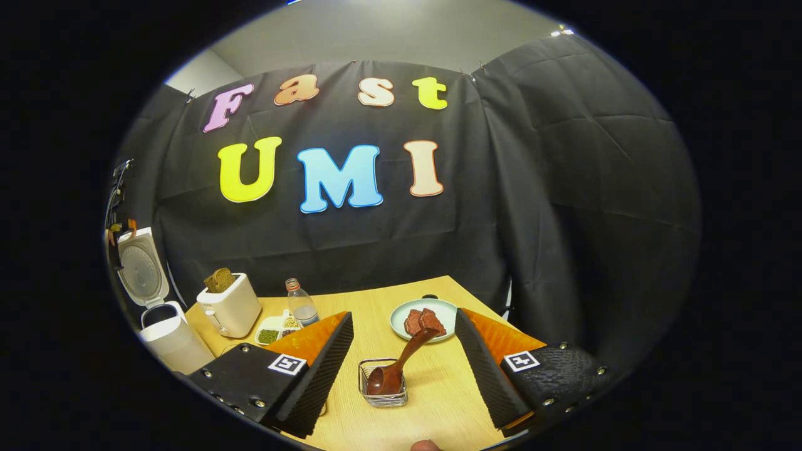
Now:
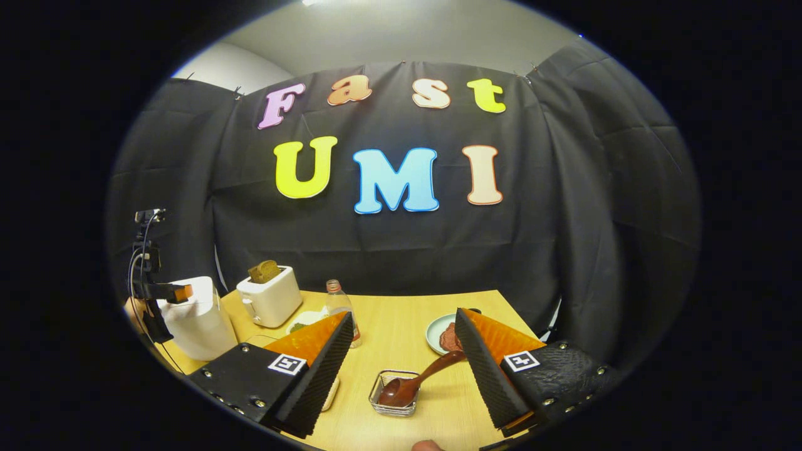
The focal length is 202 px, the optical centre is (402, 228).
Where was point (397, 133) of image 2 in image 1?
[341, 132]
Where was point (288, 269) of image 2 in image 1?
[242, 276]
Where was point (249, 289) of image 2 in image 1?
[209, 299]
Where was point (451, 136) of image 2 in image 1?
[393, 132]
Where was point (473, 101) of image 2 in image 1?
[416, 99]
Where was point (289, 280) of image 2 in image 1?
[245, 287]
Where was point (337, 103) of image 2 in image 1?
[283, 103]
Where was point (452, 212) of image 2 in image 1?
[396, 205]
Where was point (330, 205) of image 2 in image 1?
[276, 206]
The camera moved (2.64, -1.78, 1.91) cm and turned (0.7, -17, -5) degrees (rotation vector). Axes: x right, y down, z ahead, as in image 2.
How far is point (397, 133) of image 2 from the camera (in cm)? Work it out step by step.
Same point in image 1: (341, 132)
Lens distortion: too large to triangulate
Estimated depth ≈ 81.1 cm
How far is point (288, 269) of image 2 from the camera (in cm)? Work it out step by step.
Same point in image 1: (242, 276)
Lens distortion: too large to triangulate
Estimated depth ≈ 62.6 cm
